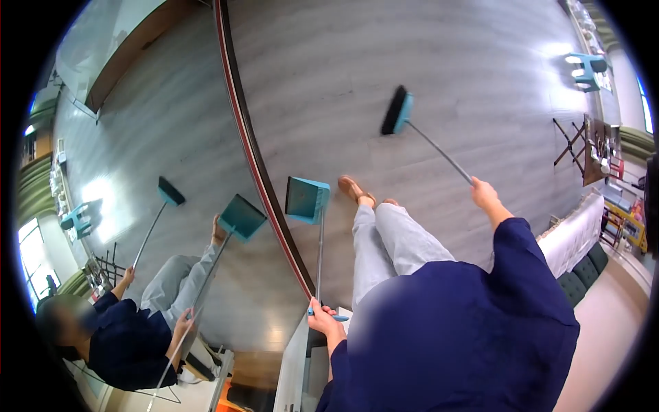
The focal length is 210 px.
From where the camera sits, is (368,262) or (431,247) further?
(368,262)

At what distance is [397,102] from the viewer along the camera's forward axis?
1019 mm

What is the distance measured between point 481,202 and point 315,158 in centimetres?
89.6

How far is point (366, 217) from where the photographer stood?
3.172 ft

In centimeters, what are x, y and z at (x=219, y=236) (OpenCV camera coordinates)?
(-77.4, 20.4, 118.4)

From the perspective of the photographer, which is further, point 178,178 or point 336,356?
point 178,178

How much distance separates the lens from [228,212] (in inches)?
43.37

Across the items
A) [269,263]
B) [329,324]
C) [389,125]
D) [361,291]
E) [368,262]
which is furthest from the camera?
[269,263]

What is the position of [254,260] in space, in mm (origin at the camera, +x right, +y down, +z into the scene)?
(-615, 404, 1395)

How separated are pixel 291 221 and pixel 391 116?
2.711ft

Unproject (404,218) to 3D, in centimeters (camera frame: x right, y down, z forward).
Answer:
(20.6, 4.5, 66.3)

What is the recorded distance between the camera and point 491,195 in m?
0.494

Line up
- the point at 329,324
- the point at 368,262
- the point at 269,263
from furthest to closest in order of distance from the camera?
the point at 269,263 > the point at 368,262 > the point at 329,324

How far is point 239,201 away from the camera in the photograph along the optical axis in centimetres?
111.1

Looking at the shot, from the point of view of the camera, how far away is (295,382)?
3.171 ft

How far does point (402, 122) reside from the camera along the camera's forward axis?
3.414ft

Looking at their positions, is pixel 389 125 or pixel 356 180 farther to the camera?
pixel 356 180

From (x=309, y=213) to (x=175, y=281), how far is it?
0.855 meters

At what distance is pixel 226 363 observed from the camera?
154.9 centimetres

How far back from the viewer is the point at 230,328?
1625 mm

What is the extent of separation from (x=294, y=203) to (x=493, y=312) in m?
1.040

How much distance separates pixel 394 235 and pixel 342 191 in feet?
1.972

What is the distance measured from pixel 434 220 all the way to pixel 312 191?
79.9cm
